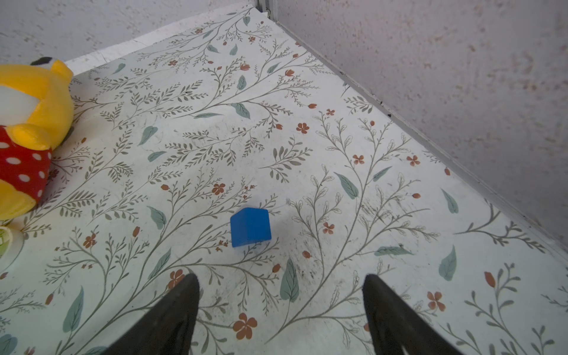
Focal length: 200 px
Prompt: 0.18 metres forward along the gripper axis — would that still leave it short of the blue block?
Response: No

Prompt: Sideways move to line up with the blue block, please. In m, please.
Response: 0.030 metres left, approximately.

